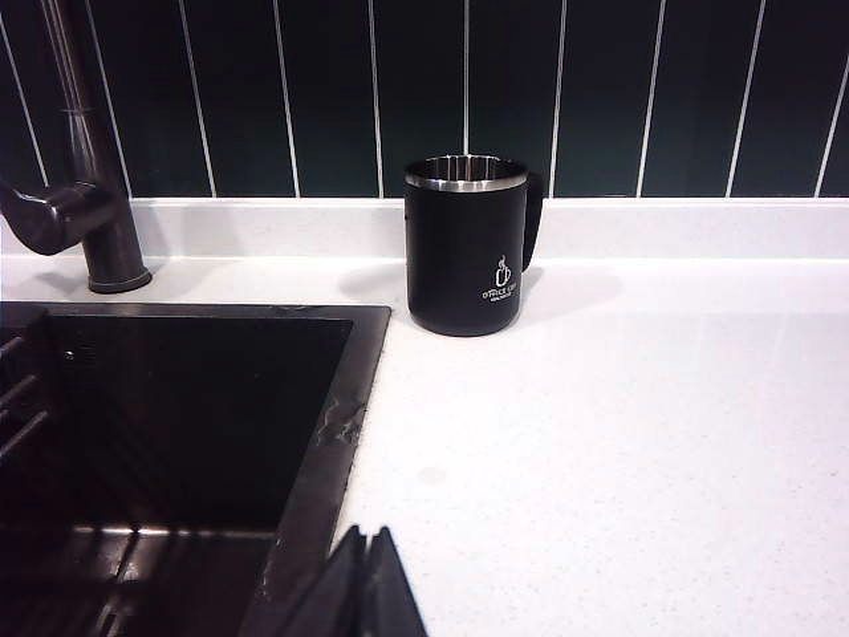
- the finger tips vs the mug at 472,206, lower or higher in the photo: lower
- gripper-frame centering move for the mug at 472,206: right: 28 millimeters, down: 56 millimeters
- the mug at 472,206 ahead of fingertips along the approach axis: 294 millimeters
